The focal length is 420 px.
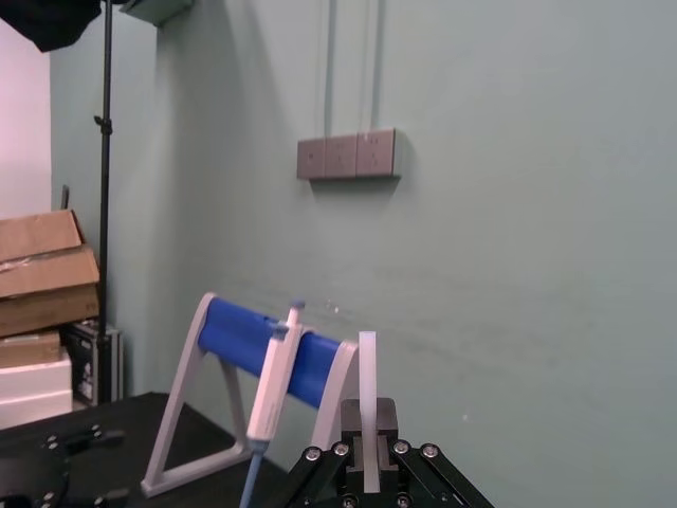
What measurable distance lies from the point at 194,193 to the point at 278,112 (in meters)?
0.434

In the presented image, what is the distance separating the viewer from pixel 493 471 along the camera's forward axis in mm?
703

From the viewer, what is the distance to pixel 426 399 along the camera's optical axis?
0.782 metres

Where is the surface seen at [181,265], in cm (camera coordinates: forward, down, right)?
(136.1, 1.4, -52.8)

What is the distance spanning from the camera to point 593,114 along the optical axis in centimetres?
59.7

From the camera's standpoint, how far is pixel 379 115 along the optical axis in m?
0.839

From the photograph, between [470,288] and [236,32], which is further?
[236,32]

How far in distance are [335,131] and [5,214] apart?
2.138m

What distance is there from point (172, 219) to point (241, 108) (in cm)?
47.7

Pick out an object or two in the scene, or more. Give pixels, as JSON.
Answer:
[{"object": "short stub", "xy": [366, 366]}]

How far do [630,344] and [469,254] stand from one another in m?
0.267

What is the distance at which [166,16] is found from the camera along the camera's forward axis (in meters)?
1.360

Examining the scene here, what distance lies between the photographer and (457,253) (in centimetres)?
73.7

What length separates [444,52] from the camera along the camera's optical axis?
0.743 metres

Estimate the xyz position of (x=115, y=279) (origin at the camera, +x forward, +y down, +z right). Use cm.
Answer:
(171.9, 8.0, -94.1)

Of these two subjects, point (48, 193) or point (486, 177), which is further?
point (48, 193)

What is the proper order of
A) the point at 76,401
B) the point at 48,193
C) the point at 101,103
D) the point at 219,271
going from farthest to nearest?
the point at 48,193 → the point at 101,103 → the point at 76,401 → the point at 219,271

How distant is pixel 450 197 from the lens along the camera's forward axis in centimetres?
74.3
